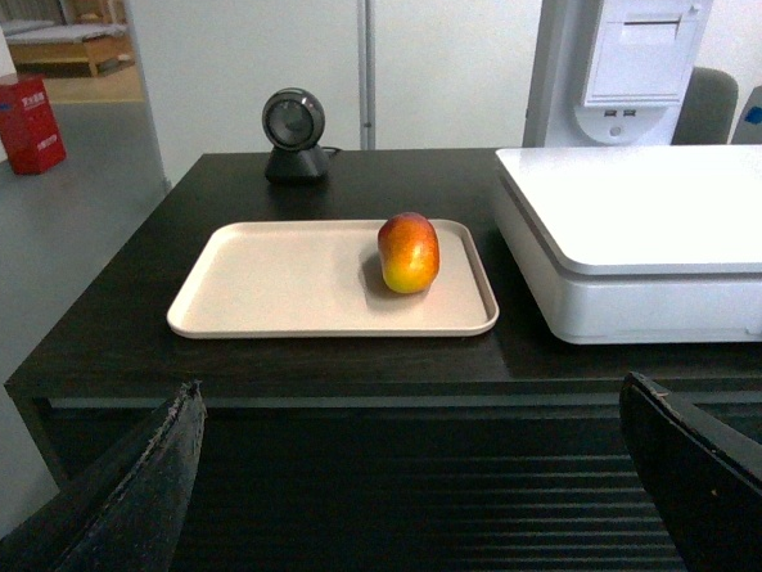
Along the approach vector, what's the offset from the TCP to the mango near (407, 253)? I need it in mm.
350

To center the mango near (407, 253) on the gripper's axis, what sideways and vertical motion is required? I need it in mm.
34 right, 158 down

